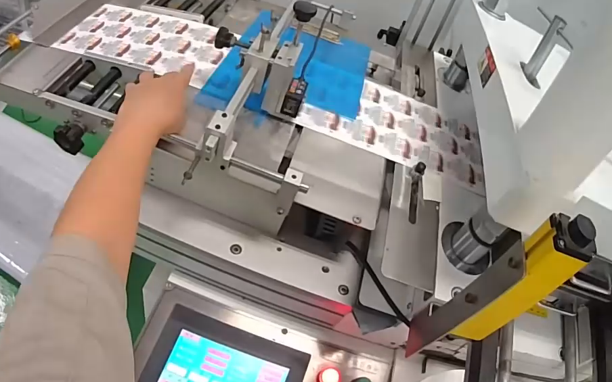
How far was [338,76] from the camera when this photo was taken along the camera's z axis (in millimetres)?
685

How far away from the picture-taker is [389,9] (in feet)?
6.306

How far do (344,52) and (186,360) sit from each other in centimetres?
58.0

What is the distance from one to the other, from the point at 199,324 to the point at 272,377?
12.5 centimetres

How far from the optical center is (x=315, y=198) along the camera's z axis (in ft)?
1.719

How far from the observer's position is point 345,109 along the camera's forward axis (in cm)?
63.6

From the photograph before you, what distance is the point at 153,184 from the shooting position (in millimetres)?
543

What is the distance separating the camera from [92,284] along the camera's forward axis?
24.8cm

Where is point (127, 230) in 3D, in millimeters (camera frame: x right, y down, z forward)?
(-153, 37, 338)

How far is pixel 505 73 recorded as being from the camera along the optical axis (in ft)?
1.684

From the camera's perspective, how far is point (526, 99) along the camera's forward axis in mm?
466

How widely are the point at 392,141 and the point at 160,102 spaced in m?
0.347

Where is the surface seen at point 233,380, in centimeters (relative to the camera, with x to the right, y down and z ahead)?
(-8.7, 25.5, 51.0)

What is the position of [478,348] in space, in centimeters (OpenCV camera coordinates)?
(22.6, 20.4, 47.6)

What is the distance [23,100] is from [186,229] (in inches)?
12.36

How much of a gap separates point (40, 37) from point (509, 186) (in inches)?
29.76

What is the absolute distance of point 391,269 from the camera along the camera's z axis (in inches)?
19.24
